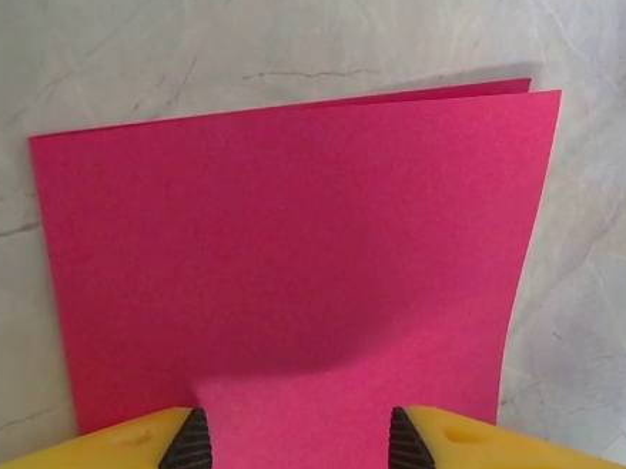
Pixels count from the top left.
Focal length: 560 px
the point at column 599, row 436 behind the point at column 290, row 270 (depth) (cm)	9.7
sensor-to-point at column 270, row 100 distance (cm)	8.2
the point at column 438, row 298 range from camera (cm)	11.7
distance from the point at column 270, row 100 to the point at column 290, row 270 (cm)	2.8
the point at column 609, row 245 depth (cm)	15.4
